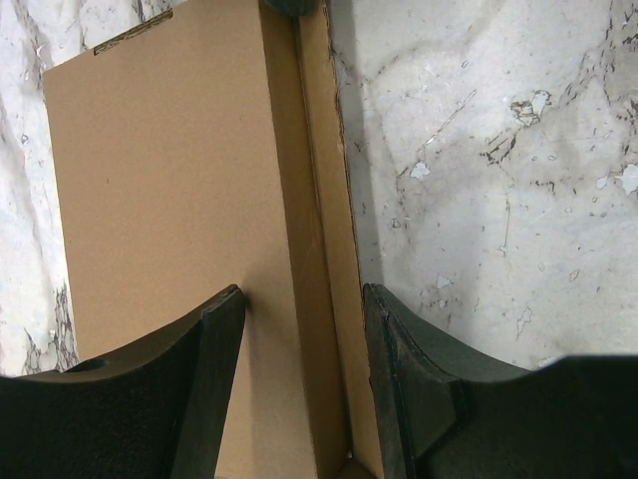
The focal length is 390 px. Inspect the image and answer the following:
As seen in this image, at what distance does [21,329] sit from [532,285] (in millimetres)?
321

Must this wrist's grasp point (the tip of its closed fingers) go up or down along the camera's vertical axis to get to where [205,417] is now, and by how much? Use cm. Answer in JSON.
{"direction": "down", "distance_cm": 2.4}

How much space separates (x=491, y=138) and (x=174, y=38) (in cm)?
13.1

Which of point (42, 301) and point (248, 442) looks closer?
point (248, 442)

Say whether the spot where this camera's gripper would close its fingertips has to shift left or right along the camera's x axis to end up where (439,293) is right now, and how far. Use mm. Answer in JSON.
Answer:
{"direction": "right", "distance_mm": 52}

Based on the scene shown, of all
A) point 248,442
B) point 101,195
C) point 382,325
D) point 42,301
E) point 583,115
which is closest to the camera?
point 382,325

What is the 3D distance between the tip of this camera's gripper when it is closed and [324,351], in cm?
2.4

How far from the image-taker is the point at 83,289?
0.192m

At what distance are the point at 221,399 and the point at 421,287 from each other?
85mm

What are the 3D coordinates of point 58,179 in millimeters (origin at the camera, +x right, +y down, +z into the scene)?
(-133, -33, 194)

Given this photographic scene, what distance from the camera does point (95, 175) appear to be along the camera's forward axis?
0.600 ft

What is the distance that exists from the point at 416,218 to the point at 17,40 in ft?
0.954

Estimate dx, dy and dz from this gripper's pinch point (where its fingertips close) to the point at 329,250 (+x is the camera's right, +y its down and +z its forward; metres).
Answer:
(0.010, -0.016, 0.007)

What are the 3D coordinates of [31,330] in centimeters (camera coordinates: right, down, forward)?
(-20.2, 6.0, 26.8)

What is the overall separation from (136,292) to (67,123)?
0.301ft

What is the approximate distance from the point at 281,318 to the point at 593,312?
0.352 ft

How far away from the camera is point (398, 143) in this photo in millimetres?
156

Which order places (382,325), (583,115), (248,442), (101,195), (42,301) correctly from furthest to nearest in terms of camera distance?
(42,301) > (101,195) > (248,442) > (583,115) > (382,325)

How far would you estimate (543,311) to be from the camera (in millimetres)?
137

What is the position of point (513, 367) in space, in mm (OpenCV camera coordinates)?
(36, 23, 73)

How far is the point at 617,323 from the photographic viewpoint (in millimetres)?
128

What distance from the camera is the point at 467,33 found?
14.3 cm

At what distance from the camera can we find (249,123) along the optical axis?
0.476ft

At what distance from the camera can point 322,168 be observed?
0.155 meters

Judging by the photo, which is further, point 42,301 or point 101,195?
point 42,301

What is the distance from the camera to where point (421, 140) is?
0.498 ft

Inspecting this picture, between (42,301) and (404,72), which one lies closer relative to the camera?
(404,72)
